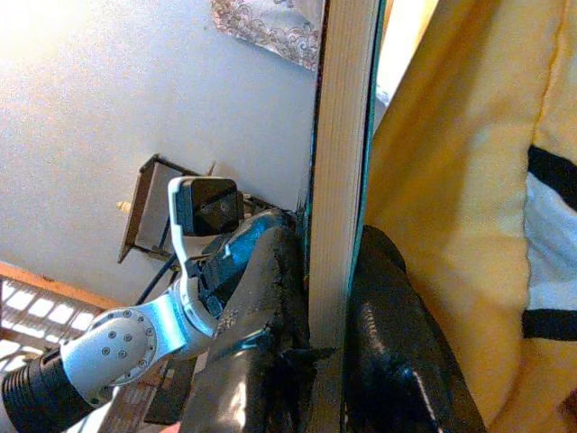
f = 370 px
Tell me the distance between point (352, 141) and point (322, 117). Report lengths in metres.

0.007m

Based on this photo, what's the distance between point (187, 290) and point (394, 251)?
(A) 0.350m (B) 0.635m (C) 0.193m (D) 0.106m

(C)

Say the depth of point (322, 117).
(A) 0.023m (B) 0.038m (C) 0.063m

(C)

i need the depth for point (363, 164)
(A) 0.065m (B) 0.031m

(A)

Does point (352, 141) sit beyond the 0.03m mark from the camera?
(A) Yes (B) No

(A)

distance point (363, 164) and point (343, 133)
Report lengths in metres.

0.007m

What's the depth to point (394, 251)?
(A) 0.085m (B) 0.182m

(A)

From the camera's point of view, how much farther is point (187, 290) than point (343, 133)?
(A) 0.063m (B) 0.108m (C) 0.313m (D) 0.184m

(D)

